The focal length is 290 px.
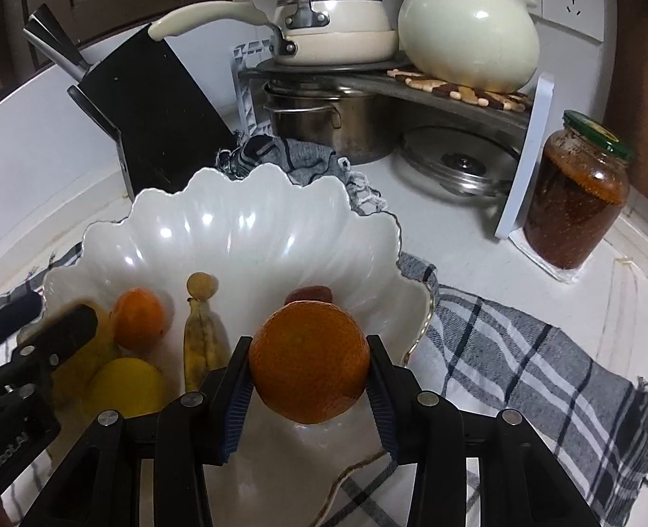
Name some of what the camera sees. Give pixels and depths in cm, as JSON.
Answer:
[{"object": "white scalloped bowl", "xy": [257, 234], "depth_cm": 24.9}, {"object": "corner rack", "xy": [440, 100], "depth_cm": 21.0}, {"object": "grey-and-white checked cloth", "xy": [534, 358], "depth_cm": 17.0}, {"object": "steel pot", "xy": [329, 124], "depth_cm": 32.7}, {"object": "white kitchen counter", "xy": [472, 224], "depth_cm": 28.9}, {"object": "black knife block", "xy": [152, 105], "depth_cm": 25.5}]

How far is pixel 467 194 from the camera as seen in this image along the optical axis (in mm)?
320

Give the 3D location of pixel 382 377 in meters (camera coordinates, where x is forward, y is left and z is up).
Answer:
(0.087, -0.019, -0.036)

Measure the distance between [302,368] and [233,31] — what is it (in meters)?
0.480

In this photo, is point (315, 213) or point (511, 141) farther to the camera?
point (511, 141)

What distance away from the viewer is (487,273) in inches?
9.50

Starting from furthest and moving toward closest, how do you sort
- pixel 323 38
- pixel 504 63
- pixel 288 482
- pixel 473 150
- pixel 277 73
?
1. pixel 473 150
2. pixel 277 73
3. pixel 323 38
4. pixel 504 63
5. pixel 288 482

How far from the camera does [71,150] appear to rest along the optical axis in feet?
0.941

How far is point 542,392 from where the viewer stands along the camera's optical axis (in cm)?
15.5

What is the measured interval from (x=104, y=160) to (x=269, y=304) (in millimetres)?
367

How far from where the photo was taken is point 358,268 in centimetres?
20.0

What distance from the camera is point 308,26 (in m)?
0.256

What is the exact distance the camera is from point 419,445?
62mm

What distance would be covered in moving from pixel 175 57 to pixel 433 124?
0.343 metres

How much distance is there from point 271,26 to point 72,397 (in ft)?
1.322

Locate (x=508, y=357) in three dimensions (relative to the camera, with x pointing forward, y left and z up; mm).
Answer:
(174, -134, -67)

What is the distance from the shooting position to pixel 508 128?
0.186 meters
